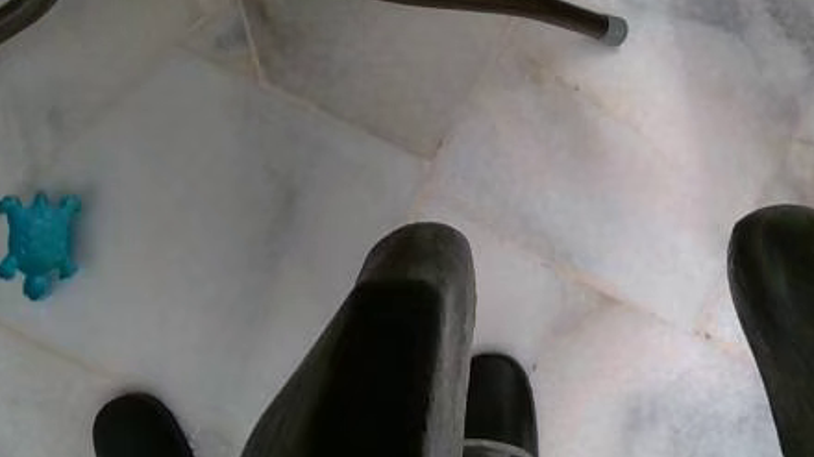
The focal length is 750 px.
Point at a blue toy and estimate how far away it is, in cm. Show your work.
Location: (41, 228)
Edges: (37, 193), (37, 298)
Span in pixels = 298 - 193 = 105 px
Real span ~ 9.1 cm
Distance from the camera = focal length * real span / span in pixels = 750 * 9.1 / 105 = 65.0 cm
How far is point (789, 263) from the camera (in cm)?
8.6
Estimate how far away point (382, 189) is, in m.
0.667
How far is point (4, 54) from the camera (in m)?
0.672
